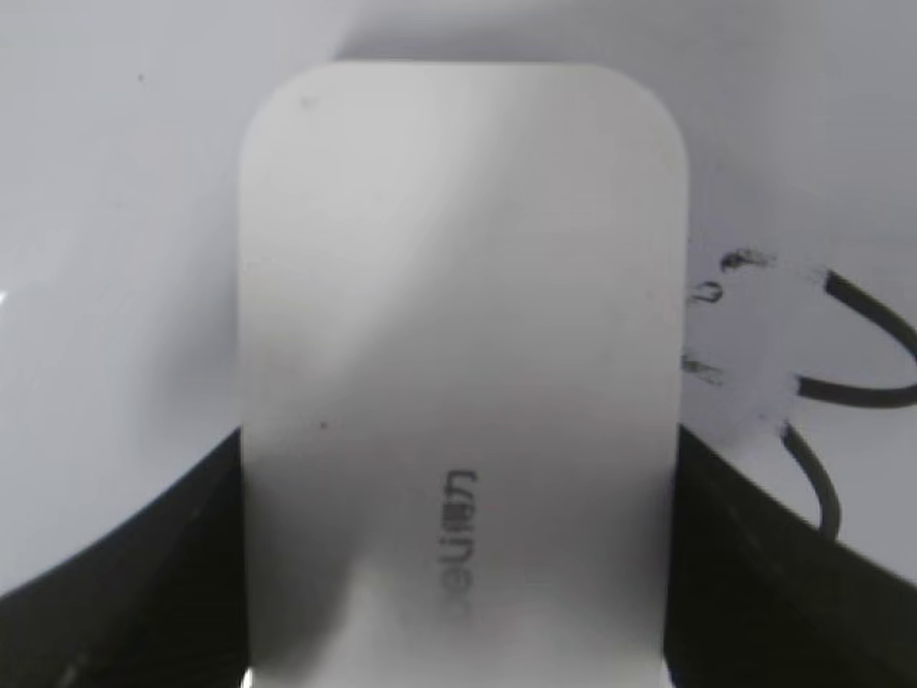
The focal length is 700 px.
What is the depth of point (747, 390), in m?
0.14
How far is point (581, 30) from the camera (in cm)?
13.2
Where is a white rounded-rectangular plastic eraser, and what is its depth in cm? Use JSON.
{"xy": [463, 230], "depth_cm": 9.1}
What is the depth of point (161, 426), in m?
0.15
